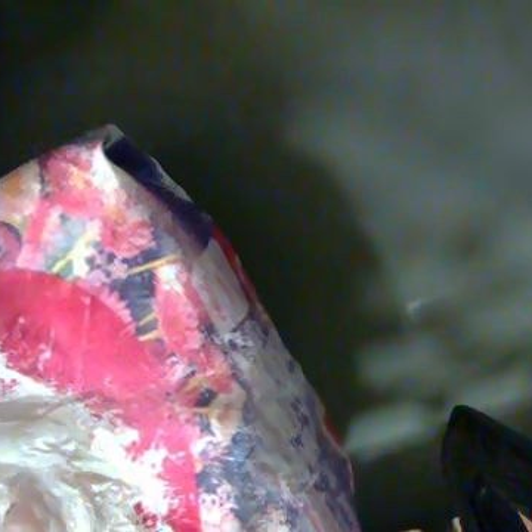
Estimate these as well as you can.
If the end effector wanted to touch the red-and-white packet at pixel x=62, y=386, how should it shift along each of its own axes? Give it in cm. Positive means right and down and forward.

(-3, -1, 1)

